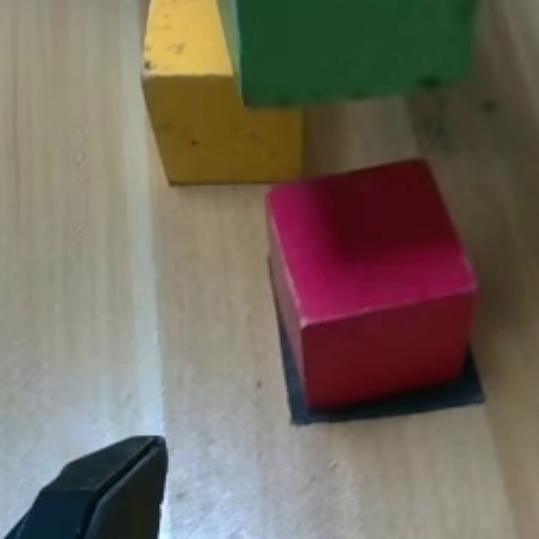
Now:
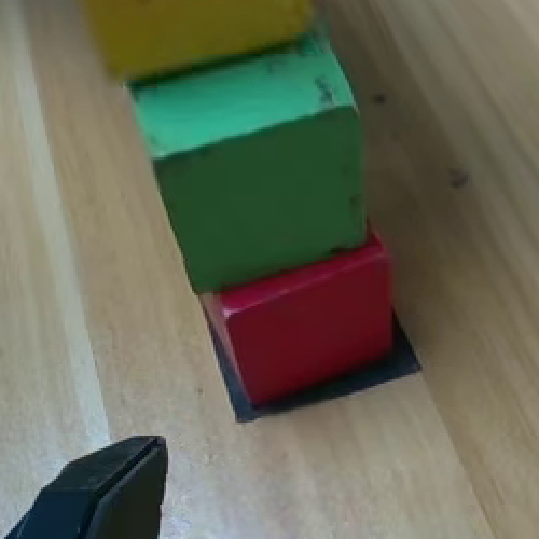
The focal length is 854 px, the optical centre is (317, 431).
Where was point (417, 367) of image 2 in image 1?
[481, 399]
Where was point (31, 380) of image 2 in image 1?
[92, 343]
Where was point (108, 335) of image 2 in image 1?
[176, 309]
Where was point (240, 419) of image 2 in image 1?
[295, 421]
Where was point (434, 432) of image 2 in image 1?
[487, 469]
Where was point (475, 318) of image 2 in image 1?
out of view
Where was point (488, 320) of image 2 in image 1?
out of view
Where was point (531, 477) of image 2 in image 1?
out of view
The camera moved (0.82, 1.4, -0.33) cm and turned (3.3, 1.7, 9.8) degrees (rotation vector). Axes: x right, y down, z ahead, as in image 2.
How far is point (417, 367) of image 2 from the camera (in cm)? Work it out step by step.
Match in image 1: (481, 399)
Lens distortion: small
With the camera's turn undone = (481, 399) rotated by (-3.3, -1.7, -9.8) degrees = (451, 423)
Parallax in y = 423 - 367 = 56 px
Pixels from centre = 423 - 431 = -8 px
Depth = (focal length * move down - pixels from centre * move ahead) / parallax = (854 * 1.4 - (-8) * (-0.33)) / 56 = (1195.6 - 2.64) / 56 = 1192.96 / 56 = 21.3 cm
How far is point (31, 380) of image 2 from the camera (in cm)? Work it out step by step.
Match in image 1: (92, 343)
Lens distortion: small
With the camera's turn undone = (92, 343) rotated by (-3.3, -1.7, -9.8) degrees = (58, 434)
Parallax in y = 434 - 380 = 54 px
Pixels from centre = 434 - 431 = 3 px
Depth = (focal length * move down - pixels from centre * move ahead) / parallax = (854 * 1.4 - 3 * (-0.33)) / 54 = (1195.6 - (-0.99)) / 54 = 1196.59 / 54 = 22.2 cm
